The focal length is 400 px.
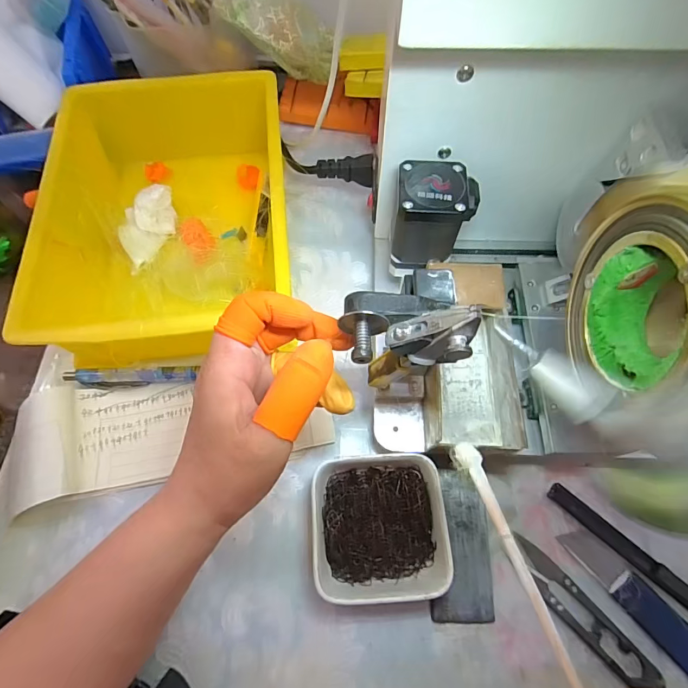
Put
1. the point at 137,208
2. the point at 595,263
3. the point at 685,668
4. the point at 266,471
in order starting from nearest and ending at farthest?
the point at 266,471 → the point at 595,263 → the point at 685,668 → the point at 137,208

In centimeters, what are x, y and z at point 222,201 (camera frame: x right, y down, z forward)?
(-11.3, -13.3, 37.6)

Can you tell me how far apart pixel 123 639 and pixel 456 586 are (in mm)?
185

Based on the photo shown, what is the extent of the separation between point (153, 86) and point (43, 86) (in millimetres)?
125

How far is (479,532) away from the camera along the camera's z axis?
26.4 cm

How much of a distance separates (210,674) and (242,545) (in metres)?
0.069

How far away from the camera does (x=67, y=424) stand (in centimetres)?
28.0

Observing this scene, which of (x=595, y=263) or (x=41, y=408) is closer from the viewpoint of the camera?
(x=595, y=263)

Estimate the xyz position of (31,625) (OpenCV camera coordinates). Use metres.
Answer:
(-0.140, 0.126, 0.181)

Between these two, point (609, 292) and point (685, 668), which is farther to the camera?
point (685, 668)

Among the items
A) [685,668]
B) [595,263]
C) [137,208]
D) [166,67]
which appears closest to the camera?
[595,263]

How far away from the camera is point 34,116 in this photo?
37.1 centimetres

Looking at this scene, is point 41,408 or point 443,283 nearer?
point 443,283

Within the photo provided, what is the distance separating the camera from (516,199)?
11.48 inches

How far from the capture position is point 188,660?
0.240 metres

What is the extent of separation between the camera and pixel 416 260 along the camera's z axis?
0.921ft

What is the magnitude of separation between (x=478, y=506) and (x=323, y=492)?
0.342 ft

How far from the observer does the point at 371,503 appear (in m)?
0.252

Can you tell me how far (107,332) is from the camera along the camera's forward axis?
0.814ft

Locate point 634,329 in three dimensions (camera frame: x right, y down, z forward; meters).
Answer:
(0.134, -0.007, 0.186)

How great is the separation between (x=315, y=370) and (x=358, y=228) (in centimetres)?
22.8

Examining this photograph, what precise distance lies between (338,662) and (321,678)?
0.042ft

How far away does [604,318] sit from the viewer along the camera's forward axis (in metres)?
0.188
